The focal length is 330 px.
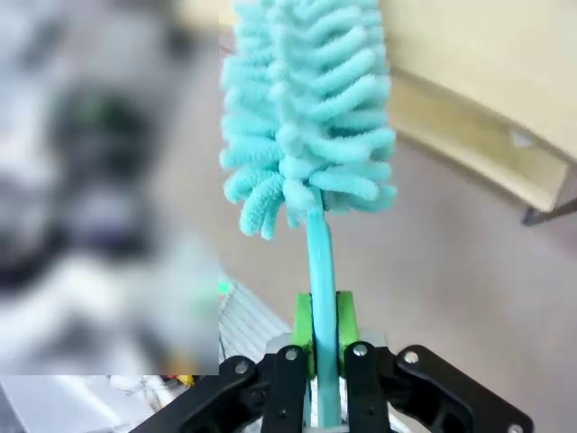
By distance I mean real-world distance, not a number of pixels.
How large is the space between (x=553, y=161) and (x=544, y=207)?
0.151 feet

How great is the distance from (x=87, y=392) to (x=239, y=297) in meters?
0.547

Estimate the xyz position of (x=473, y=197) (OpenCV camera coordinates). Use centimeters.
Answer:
(27.8, -4.0, 41.7)

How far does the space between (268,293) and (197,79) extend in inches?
21.61

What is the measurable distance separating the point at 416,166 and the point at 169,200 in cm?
58.8

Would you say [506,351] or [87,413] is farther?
[87,413]

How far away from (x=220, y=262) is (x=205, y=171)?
20.7 cm

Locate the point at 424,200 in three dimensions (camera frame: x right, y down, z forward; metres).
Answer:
(0.214, -0.036, 0.460)

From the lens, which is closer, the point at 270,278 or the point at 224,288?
the point at 270,278

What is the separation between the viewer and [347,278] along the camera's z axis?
1.720 feet

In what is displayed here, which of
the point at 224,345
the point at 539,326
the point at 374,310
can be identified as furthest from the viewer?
the point at 224,345

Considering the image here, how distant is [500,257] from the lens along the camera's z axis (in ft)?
1.283

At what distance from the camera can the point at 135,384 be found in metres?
0.873

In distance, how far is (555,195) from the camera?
9.20 inches

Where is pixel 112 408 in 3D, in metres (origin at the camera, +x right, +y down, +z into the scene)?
(-0.450, 0.487, 0.695)

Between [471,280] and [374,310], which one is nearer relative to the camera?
[471,280]

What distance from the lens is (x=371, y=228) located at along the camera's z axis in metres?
0.505

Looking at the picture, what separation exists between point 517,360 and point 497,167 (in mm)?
301

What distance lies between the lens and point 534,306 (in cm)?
35.6

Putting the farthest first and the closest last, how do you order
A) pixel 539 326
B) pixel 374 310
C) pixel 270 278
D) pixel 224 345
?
pixel 224 345 > pixel 270 278 > pixel 374 310 > pixel 539 326

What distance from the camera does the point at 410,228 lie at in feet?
1.543

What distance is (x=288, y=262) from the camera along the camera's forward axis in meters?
0.590

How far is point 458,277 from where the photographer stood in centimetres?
42.6
